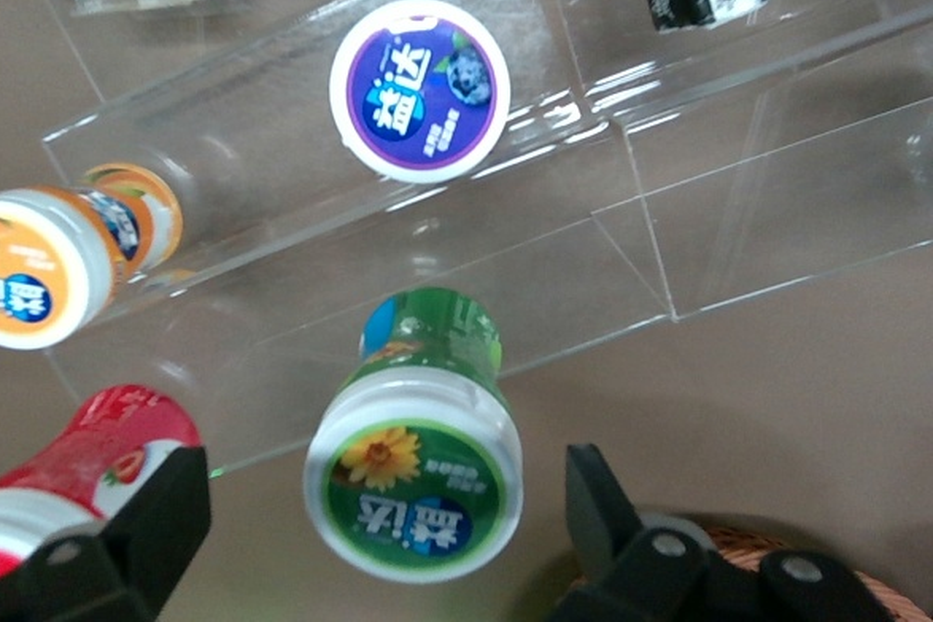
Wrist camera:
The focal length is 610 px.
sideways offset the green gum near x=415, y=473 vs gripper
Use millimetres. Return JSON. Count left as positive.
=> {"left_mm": -6}
